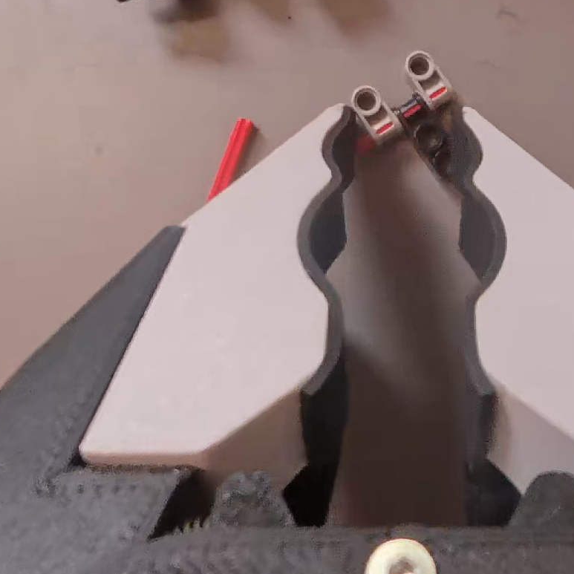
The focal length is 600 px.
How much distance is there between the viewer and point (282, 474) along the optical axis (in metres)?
0.078

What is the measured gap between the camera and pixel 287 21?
149mm

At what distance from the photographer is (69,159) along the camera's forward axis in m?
0.160

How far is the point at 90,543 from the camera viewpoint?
0.066 metres

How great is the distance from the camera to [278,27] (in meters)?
0.150

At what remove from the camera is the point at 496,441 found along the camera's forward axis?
7.4 cm

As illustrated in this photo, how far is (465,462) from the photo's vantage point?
0.510ft

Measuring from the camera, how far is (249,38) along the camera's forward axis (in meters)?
0.151
